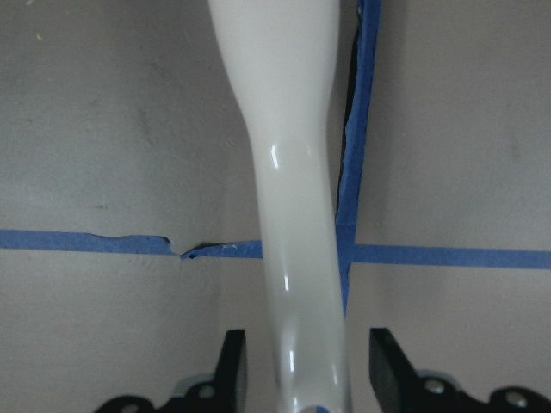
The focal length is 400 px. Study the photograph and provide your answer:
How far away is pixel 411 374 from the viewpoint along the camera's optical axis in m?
0.119

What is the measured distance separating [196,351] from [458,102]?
177mm

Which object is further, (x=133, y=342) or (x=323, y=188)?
(x=133, y=342)

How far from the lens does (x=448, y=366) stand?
8.56 inches

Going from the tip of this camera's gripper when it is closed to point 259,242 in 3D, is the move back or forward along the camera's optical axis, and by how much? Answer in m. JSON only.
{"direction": "forward", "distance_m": 0.033}

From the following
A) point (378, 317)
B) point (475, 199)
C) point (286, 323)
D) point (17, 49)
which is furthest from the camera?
point (378, 317)

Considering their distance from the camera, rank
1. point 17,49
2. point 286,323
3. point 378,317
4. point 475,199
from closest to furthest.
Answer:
point 286,323
point 17,49
point 475,199
point 378,317

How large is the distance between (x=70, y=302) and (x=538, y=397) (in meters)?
0.201

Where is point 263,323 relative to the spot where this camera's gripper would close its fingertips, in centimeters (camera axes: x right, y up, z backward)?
(-1.9, -0.3, -4.8)

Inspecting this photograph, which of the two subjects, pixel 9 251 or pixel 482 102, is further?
pixel 9 251

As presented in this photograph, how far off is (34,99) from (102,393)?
0.160m

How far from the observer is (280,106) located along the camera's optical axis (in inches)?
4.63

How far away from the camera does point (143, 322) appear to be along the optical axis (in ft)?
0.684

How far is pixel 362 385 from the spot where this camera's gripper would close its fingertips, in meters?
0.082

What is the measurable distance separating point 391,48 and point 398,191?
0.204ft

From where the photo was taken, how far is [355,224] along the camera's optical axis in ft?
0.623

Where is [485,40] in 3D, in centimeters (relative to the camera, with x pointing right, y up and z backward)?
(8.6, 6.9, -16.3)

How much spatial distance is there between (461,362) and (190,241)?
0.521ft

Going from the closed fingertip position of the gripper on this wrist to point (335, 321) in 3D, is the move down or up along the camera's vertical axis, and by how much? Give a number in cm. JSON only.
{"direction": "up", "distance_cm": 2.3}

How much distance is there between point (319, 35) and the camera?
0.376 ft

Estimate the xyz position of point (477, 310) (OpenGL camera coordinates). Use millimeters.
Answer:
(104, -53, -206)

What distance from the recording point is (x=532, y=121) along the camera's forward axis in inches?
6.85

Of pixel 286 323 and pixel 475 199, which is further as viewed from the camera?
pixel 475 199

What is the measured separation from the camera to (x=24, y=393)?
22.4cm

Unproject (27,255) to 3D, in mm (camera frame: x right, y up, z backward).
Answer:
(-122, -23, -195)

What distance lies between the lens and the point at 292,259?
0.395ft

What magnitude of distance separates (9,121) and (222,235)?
0.348 ft
